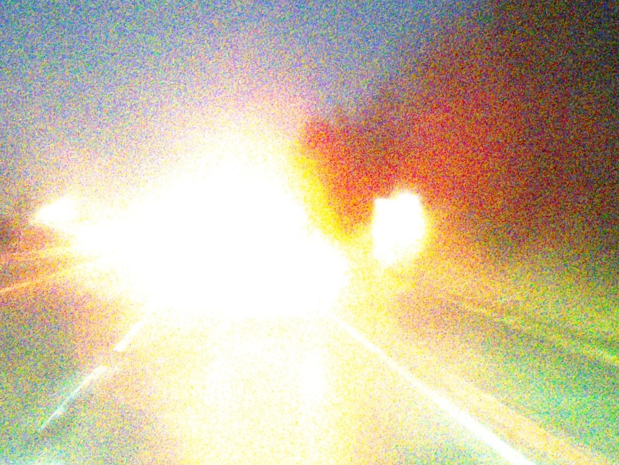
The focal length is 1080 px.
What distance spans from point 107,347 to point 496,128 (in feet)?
82.2

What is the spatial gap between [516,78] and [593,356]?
71.4 ft

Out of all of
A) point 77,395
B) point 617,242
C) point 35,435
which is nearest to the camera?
point 35,435

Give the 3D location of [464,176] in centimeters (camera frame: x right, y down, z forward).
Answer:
(571, -196, 3990)

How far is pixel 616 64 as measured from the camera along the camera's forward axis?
86.7ft

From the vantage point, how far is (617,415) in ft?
28.5

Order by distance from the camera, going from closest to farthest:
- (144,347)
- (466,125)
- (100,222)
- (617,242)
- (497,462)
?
1. (497,462)
2. (144,347)
3. (617,242)
4. (466,125)
5. (100,222)

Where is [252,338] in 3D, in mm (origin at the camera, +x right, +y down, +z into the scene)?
(-854, 1515, 16120)

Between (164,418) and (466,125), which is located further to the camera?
(466,125)

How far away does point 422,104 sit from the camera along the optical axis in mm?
39959

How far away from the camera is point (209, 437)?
807cm

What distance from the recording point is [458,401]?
33.7 feet

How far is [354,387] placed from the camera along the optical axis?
10.9 meters

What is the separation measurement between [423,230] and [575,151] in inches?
405

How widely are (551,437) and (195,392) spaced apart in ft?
11.9

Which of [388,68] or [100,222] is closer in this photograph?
[388,68]

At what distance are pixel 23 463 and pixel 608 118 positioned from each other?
22.7 meters

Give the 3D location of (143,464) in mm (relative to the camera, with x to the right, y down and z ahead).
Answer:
(-1100, 1466, 7137)

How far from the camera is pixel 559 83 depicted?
30.7m

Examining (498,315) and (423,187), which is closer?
(498,315)

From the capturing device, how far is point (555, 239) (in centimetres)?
2809

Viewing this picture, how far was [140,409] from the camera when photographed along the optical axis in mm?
9261

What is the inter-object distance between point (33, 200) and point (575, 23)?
734 inches
